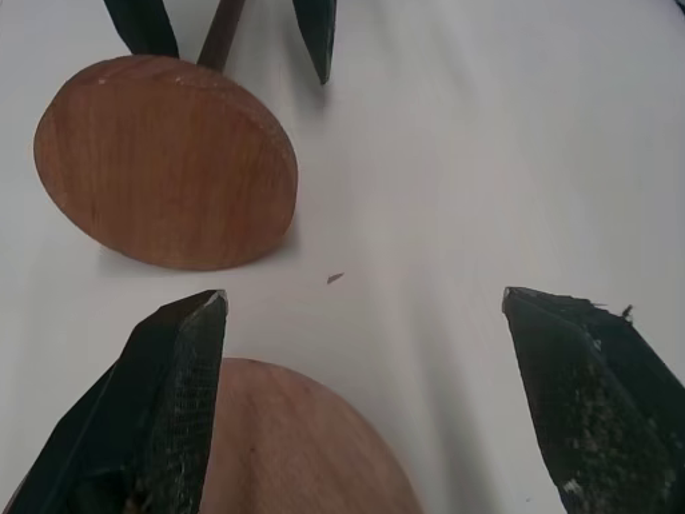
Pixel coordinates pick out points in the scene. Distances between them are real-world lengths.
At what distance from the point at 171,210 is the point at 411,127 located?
107 mm

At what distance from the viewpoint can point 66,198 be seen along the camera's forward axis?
178mm

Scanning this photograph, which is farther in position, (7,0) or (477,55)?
(7,0)

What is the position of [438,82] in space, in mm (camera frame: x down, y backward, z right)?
(-78, -236, 43)

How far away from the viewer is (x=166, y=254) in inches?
7.86

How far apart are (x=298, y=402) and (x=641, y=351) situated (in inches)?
4.50

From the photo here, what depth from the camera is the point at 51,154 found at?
0.541ft

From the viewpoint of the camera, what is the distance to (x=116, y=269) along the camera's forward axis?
0.22 meters

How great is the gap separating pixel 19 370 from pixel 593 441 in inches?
8.32

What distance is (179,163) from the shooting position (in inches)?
6.57

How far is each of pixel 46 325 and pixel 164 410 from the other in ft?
0.58

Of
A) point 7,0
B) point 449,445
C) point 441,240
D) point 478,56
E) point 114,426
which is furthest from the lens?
point 7,0

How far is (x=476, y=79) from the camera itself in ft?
0.76

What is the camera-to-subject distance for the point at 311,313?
192 millimetres

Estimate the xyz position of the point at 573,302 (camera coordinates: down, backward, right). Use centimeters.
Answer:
(0.8, -8.9, 3.9)

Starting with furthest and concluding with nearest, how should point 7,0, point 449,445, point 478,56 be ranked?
point 7,0 → point 478,56 → point 449,445

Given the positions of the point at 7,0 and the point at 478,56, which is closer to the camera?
the point at 478,56

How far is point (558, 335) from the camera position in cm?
8.2

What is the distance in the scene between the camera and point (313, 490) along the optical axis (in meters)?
0.15

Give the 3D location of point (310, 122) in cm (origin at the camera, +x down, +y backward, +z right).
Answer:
(-6.1, -23.7, -1.5)

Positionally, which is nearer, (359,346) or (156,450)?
(156,450)

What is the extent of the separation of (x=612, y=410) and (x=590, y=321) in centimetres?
1.5
